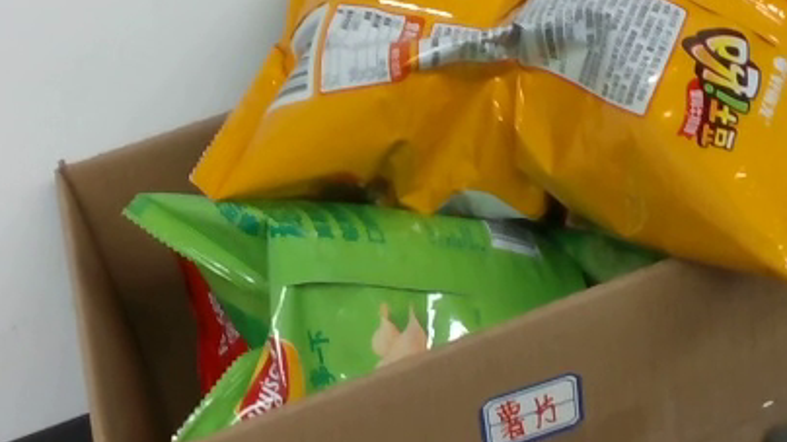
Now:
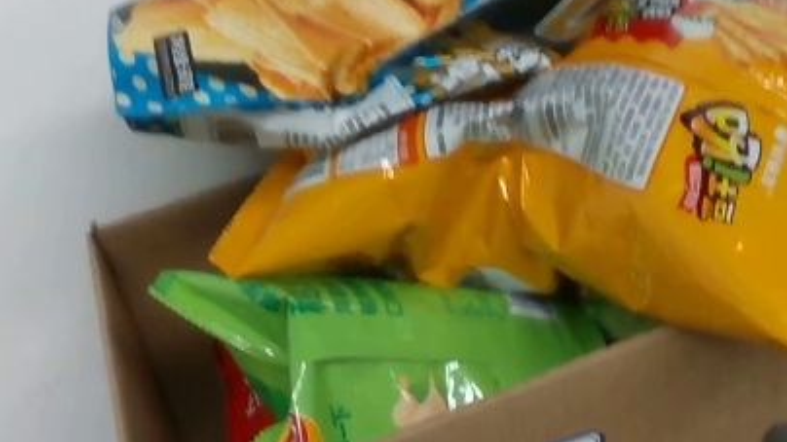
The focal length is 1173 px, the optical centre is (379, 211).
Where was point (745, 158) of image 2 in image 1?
[744, 87]
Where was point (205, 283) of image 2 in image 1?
[182, 206]
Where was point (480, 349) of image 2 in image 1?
[461, 281]
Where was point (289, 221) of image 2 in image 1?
[270, 147]
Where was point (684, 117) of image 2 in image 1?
[686, 43]
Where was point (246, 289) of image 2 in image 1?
[225, 211]
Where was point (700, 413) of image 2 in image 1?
[682, 351]
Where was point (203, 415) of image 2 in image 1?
[179, 343]
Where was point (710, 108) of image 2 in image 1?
[710, 35]
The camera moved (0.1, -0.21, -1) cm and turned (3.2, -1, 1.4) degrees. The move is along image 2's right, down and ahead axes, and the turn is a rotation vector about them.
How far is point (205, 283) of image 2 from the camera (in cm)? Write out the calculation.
In image 1: (182, 206)
Lens distortion: small
With the camera's turn undone = (182, 206) rotated by (-3.2, 1, -1.4) degrees = (203, 276)
Disparity in y = 276 - 283 = -7 px, too small to triangulate
Depth ≈ 43.9 cm
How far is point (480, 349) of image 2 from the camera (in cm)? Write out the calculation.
In image 1: (461, 281)
Lens distortion: small
With the camera's turn undone = (461, 281) rotated by (-3.2, 1, -1.4) degrees = (485, 345)
Disparity in x = 485 - 480 = 5 px, too small to triangulate
Depth ≈ 42.8 cm
